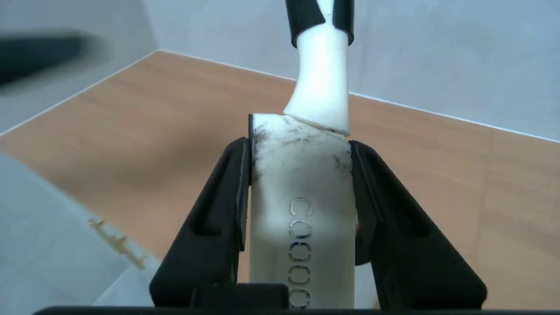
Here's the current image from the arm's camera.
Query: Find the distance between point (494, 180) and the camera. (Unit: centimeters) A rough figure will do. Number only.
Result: 55
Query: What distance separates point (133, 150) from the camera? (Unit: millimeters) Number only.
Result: 734
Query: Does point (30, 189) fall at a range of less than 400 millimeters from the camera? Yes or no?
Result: No.
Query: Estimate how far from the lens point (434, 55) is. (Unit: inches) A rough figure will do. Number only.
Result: 24
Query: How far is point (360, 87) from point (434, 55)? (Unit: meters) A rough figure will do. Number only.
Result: 0.19
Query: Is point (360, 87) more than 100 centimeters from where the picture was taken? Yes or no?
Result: No.
